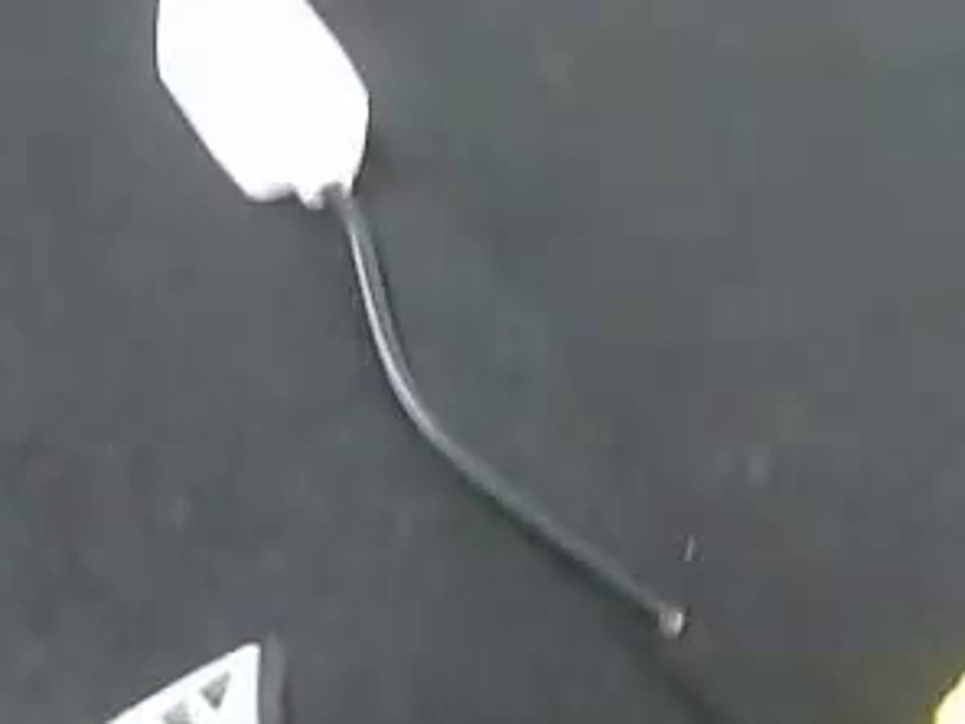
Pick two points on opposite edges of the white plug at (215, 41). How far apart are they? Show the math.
Physical span: about 3.6 cm
Endpoints: (158, 61), (310, 10)
Span in pixels = sqrt((310 - 158)^2 + (61 - 10)^2) = 160 px
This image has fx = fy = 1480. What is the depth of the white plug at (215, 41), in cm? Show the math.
Depth = focal length * physical span / span in pixels = 1480 * 3.6 / 160 = 33.3 cm
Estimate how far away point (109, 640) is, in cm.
24.2
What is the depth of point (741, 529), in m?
0.28
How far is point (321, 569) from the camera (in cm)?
25.7
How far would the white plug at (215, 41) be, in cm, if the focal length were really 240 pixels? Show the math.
Depth = focal length * physical span / span in pixels = 240 * 3.6 / 160 = 5.4 cm
